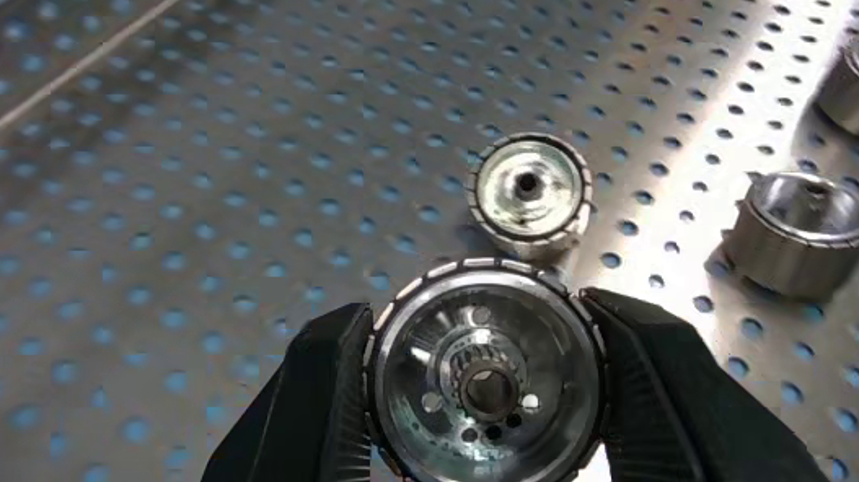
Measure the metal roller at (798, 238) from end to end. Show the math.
Real span ≈ 3.8 cm
Opposite edges: (776, 290), (824, 178)
Apparent span = √((824 - 776)² + (290 - 178)²) = 122 px
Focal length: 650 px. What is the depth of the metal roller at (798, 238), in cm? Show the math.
Depth = focal length · real span / apparent span = 650 · 3.8 / 122 = 20.2 cm
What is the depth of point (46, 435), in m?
0.179
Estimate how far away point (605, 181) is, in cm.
23.2
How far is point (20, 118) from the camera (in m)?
0.246
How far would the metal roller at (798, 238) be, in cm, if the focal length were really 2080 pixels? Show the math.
Depth = focal length · real span / apparent span = 2080 · 3.8 / 122 = 64.8 cm
